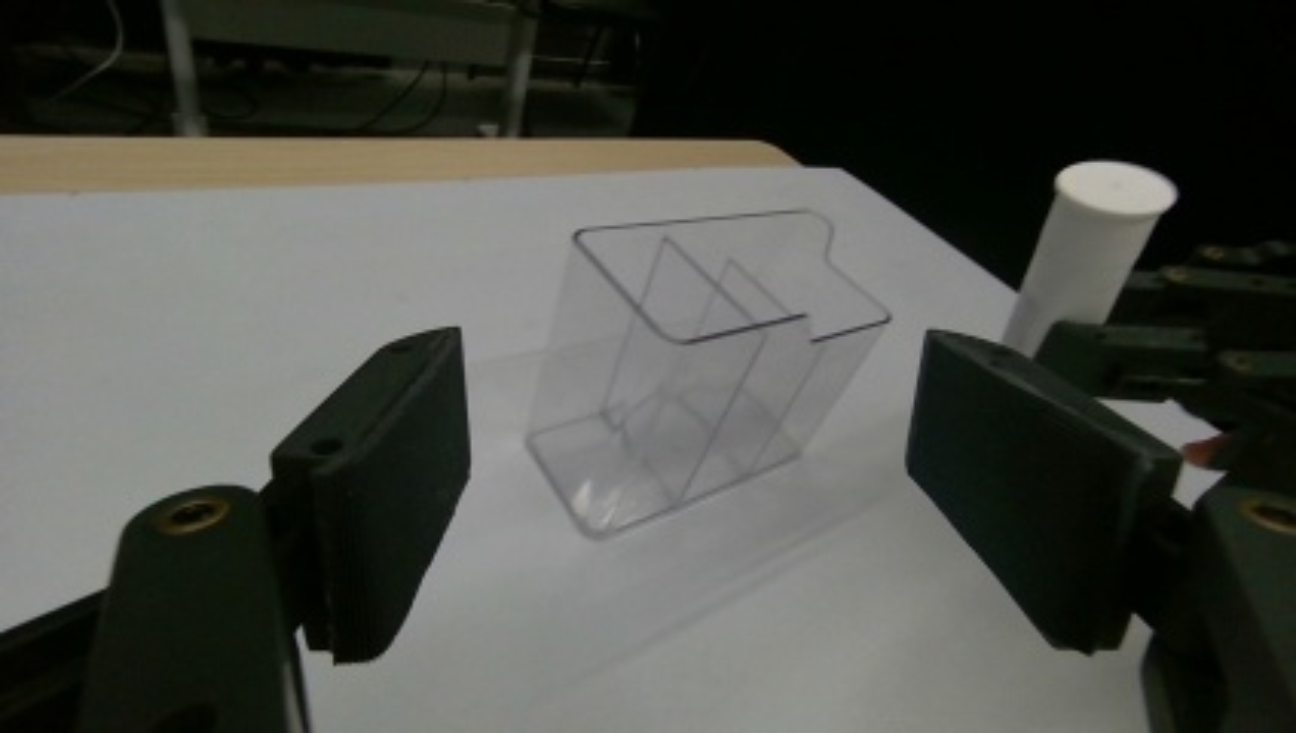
The organizer: how wide? Roughly is fine. 15 centimeters.
Based on this photo, what's the distance between the white cylinder at <1114, 196> and the organizer at <628, 441>? Roughly is fine. 15 centimeters.
camera to the white cylinder distance pls
Roughly is fine. 17 centimeters.
